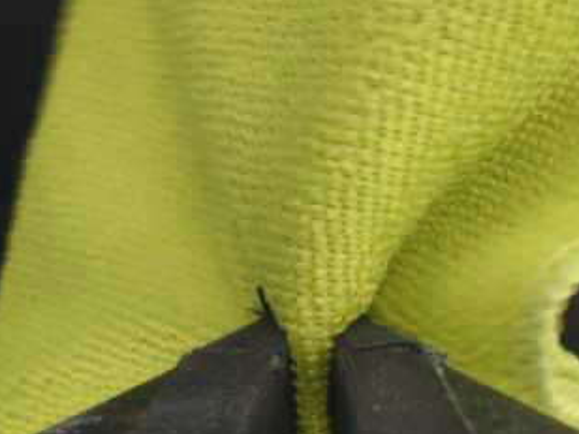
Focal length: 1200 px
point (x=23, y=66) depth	9.5 inches
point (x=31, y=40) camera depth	9.5 inches
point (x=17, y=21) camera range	9.5 inches
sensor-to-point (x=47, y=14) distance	9.4 inches
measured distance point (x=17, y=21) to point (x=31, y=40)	0.2 inches
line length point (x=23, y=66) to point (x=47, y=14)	0.5 inches
